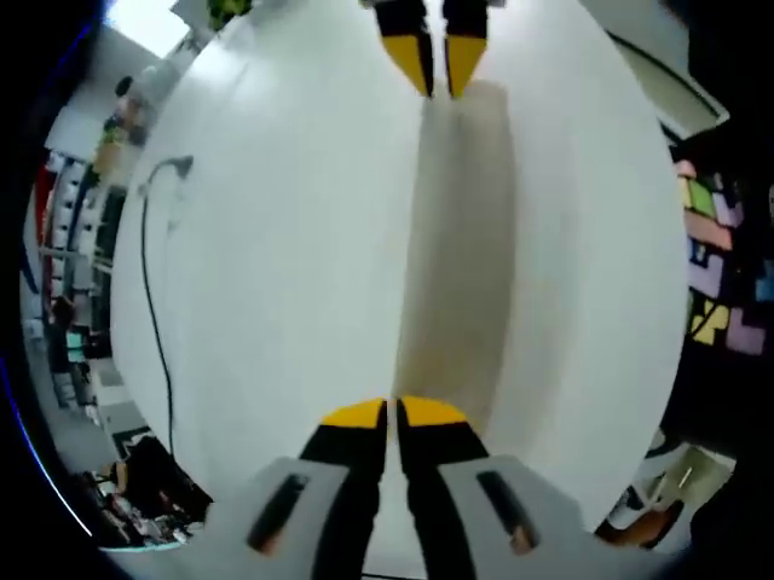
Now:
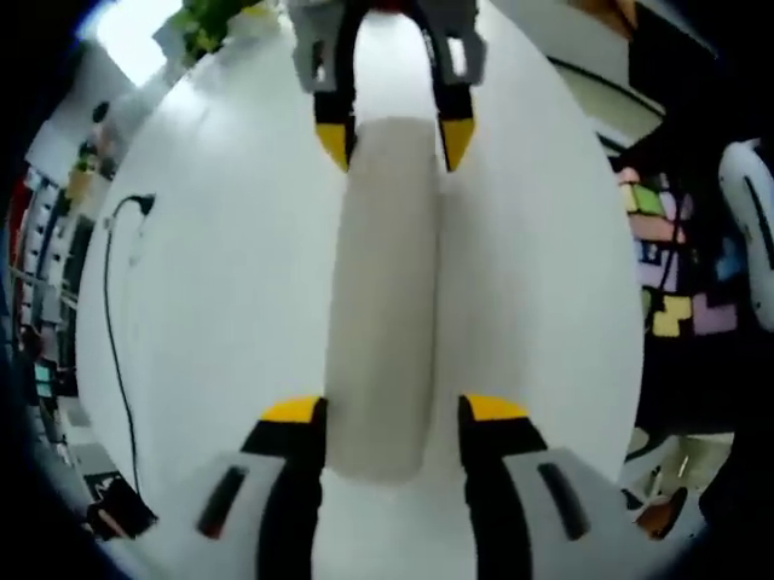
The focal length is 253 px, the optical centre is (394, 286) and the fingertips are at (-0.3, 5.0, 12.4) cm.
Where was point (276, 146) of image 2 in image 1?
[323, 102]
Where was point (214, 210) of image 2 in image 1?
[258, 170]
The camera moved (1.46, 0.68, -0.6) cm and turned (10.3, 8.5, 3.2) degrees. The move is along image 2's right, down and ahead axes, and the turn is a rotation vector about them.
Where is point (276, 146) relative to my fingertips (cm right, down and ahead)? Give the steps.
In image 1: (323, 102)
Lens distortion: too large to triangulate
Depth ≈ 20.8 cm
Right of the camera ≈ -12.0 cm
Down from the camera ≈ -14.2 cm
From the fingertips = (right, down, depth) - fingertips = (-12.0, -14.2, 20.8) - (-0.3, 5.0, 12.4) = (-11.7, -19.2, 8.4) cm
Between the fingers? no
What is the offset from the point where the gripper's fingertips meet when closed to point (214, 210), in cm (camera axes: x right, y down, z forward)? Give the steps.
In image 1: (258, 170)
Lens distortion: too large to triangulate
Depth ≈ 20.2 cm
Right of the camera ≈ -18.3 cm
Down from the camera ≈ -7.7 cm
From the fingertips = (right, down, depth) - fingertips = (-18.3, -7.7, 20.2) - (-0.3, 5.0, 12.4) = (-18.0, -12.7, 7.8) cm
Between the fingers? no
